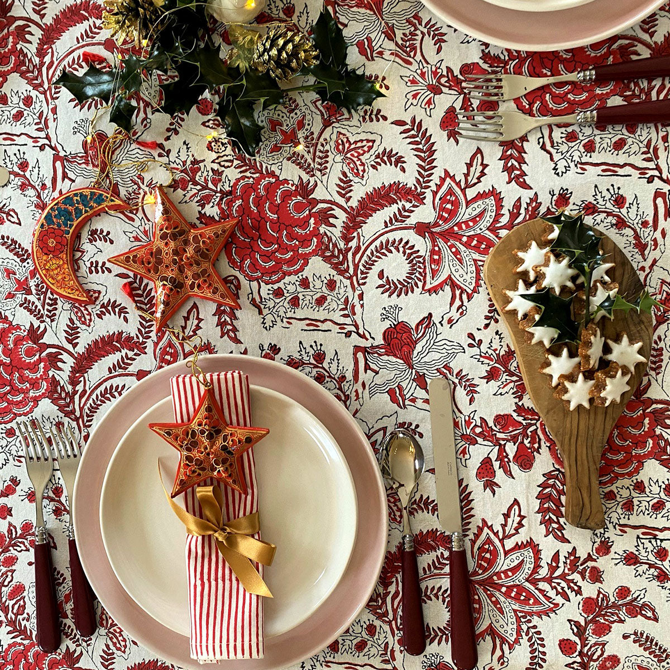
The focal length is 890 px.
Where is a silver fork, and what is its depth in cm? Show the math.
Location: (41, 548)
Edge pixels: (30, 423), (49, 650)
Apparent span = sqrt((49 - 30)^2 + (650 - 423)^2) = 228 px
Actual span: about 20.6 cm
Depth = focal length * actual span / apparent span = 890 * 20.6 / 228 = 80.4 cm
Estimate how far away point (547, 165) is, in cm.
79.8
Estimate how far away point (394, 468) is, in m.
0.789
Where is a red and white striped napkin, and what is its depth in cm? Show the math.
Location: (204, 563)
Edge pixels: (214, 374), (224, 659)
Apparent span = sqrt((224 - 214)^2 + (659 - 374)^2) = 285 px
Actual span: about 24.0 cm
Depth = focal length * actual span / apparent span = 890 * 24.0 / 285 = 74.9 cm
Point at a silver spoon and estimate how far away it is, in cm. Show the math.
Location: (403, 484)
Edge pixels: (399, 428), (415, 655)
Apparent span = sqrt((415 - 399)^2 + (655 - 428)^2) = 228 px
Actual span: about 20.2 cm
Depth = focal length * actual span / apparent span = 890 * 20.2 / 228 = 78.9 cm
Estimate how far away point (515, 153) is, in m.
0.799
